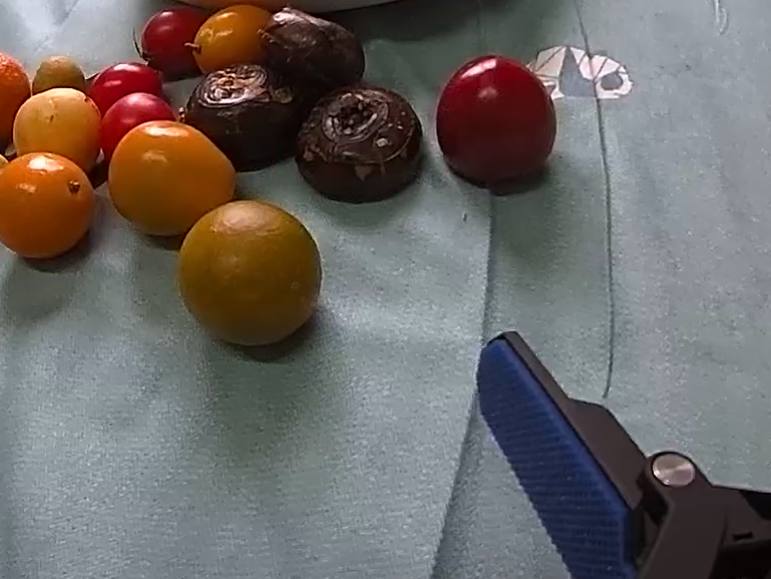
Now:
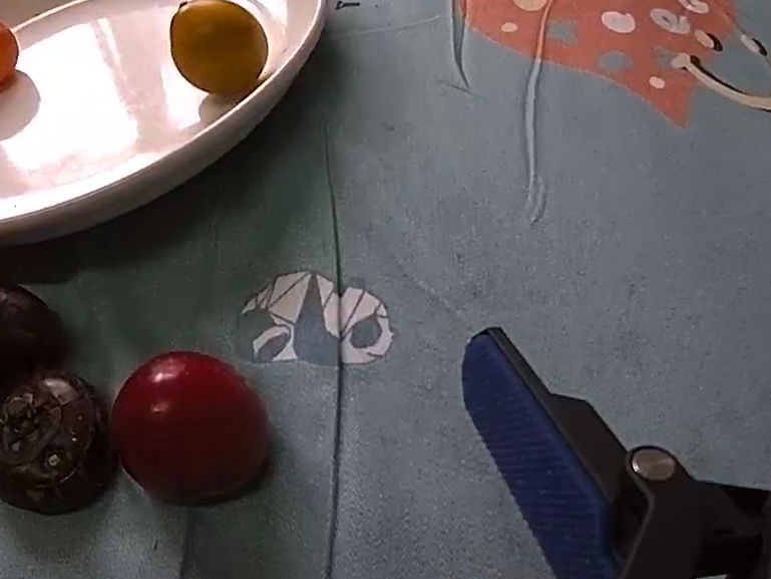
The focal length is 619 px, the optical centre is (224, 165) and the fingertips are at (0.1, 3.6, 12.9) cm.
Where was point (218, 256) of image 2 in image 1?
[486, 41]
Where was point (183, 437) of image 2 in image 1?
[504, 116]
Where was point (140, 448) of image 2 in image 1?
[464, 128]
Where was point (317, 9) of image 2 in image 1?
out of view
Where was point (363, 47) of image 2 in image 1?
out of view
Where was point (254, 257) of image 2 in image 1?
[517, 42]
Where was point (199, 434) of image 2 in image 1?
[517, 115]
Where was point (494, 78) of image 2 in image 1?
out of view
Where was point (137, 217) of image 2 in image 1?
[418, 4]
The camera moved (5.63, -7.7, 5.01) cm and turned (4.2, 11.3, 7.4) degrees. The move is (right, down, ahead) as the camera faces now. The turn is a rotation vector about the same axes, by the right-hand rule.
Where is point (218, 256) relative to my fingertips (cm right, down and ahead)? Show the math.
Match in image 1: (486, 41)
Lens distortion: too large to triangulate
Estimated depth ≈ 20.6 cm
Right of the camera = (x − centre x) × depth ÷ focal length = (218 − 224) × 20.6 ÷ 619 = -0.2 cm
Down from the camera = (y − centre y) × depth ÷ focal length = (256 − 165) × 20.6 ÷ 619 = 3.0 cm
From the fingertips = (right, down, depth) − fingertips = (-0.2, 3.0, 20.6) − (0.1, 3.6, 12.9) = (-0.3, -0.6, 7.7) cm
Would the fingertips close on that exact spot? no
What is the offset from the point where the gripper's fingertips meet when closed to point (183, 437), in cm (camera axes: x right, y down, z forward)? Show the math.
Match in image 1: (504, 116)
Lens distortion: too large to triangulate
Estimated depth ≈ 13.2 cm
Right of the camera ≈ -0.9 cm
Down from the camera ≈ 6.2 cm
From the fingertips = (right, down, depth) − fingertips = (-0.9, 6.2, 13.2) − (0.1, 3.6, 12.9) = (-1.0, 2.6, 0.3) cm
Would the fingertips close on that exact spot? no
